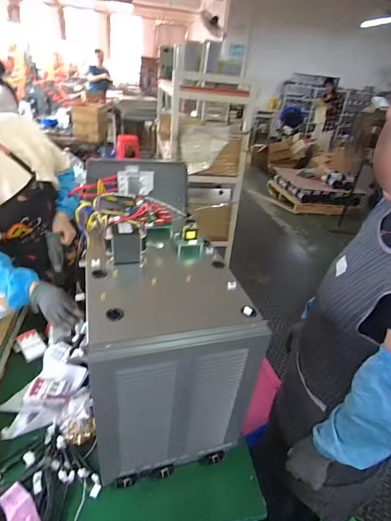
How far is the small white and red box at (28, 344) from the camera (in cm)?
96.6
